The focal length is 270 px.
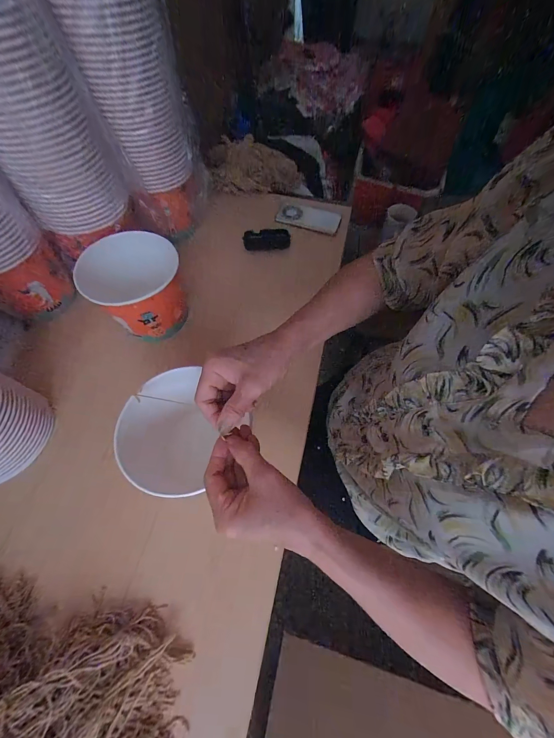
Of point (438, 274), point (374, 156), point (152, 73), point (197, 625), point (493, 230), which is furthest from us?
point (374, 156)

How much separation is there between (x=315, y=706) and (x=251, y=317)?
0.835 m

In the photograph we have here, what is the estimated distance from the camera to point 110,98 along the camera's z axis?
1.342ft

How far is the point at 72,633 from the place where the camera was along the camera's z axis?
33.7cm

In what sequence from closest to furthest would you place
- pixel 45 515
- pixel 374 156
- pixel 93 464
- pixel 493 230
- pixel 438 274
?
pixel 493 230, pixel 438 274, pixel 45 515, pixel 93 464, pixel 374 156

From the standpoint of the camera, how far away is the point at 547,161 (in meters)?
0.211

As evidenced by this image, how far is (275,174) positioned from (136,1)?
17.11 inches

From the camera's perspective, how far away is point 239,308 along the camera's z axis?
74.7 centimetres

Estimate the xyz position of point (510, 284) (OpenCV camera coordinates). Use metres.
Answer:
(0.196, -0.071, 0.228)

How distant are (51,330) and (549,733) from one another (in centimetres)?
79.3

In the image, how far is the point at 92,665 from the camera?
1.033ft

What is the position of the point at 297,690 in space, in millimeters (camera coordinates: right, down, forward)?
(39, 619, 525)

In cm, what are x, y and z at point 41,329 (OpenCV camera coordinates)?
(-45.1, -7.6, 52.2)

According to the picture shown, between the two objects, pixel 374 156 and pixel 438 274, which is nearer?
pixel 438 274

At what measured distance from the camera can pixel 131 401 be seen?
1.151 ft

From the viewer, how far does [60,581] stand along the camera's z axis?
0.383m

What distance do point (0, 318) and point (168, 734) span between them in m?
0.649

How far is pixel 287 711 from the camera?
497 millimetres

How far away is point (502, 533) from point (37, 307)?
730mm

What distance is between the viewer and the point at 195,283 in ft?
2.230

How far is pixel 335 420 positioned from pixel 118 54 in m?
0.630

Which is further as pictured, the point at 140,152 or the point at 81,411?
the point at 81,411

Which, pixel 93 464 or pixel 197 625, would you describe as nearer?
pixel 197 625
